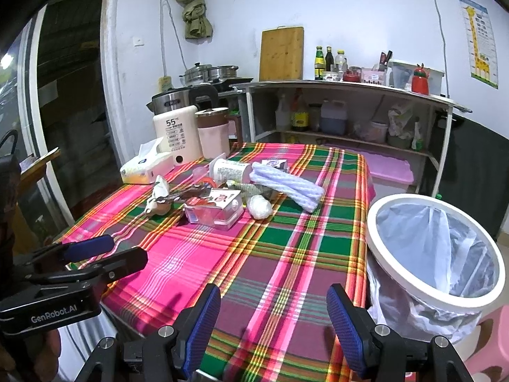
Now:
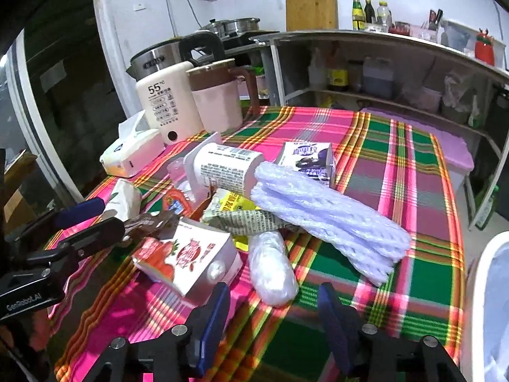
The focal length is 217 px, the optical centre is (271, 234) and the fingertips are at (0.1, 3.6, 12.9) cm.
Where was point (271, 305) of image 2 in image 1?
[260, 219]
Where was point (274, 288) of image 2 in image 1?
[261, 210]
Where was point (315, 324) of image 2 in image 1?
[282, 227]
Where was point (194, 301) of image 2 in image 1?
[223, 218]
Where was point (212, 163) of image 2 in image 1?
[224, 167]
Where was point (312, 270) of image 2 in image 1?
[278, 211]
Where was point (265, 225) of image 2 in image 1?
[255, 190]
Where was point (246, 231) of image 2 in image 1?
[245, 194]
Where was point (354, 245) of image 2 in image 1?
[296, 193]
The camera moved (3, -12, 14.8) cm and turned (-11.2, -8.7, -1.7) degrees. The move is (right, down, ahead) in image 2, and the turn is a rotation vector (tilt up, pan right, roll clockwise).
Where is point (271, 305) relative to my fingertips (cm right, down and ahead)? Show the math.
Match in image 1: (260, 219)
Lens distortion: small
Without the rotation = (260, 219) rotated by (11.2, 8.7, 1.7) degrees = (294, 175)
Disparity in y = 175 - 305 = -130 px
Pixels from centre = 175 - 234 = -59 px
Depth = (focal length · move down - pixels from centre · move ahead) / disparity = (217 · (-12) - (-59) · 14.8) / (-130) = (-2604 - (-873.2)) / (-130) = -1730.8 / (-130) = 13.3 cm
Right of the camera = (x - centre x) · depth / focal length = (271 - 271) · 13.3 / 217 = 0.0 cm
Down from the camera = (y - centre y) · depth / focal length = (305 - 234) · 13.3 / 217 = 4.4 cm
From the fingertips = (right, down, depth) - fingertips = (0.0, 4.4, 13.3) - (0.1, 3.6, 12.9) = (-0.1, 0.8, 0.4) cm
Is that point where the fingertips would close? yes
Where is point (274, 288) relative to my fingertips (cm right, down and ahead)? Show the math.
Match in image 1: (261, 210)
Lens distortion: small
Without the rotation = (261, 210) rotated by (11.2, 8.7, 1.7) degrees = (296, 165)
Disparity in y = 165 - 288 = -123 px
Pixels from centre = 165 - 234 = -69 px
Depth = (focal length · move down - pixels from centre · move ahead) / disparity = (217 · (-12) - (-69) · 14.8) / (-123) = (-2604 - (-1021.2)) / (-123) = -1582.8 / (-123) = 12.9 cm
Right of the camera = (x - centre x) · depth / focal length = (274 - 271) · 12.9 / 217 = 0.2 cm
Down from the camera = (y - centre y) · depth / focal length = (288 - 234) · 12.9 / 217 = 3.2 cm
From the fingertips = (right, down, depth) - fingertips = (0.2, 3.2, 12.9) - (0.1, 3.6, 12.9) = (0.1, -0.4, 0.0) cm
Is that point where the fingertips would close? yes
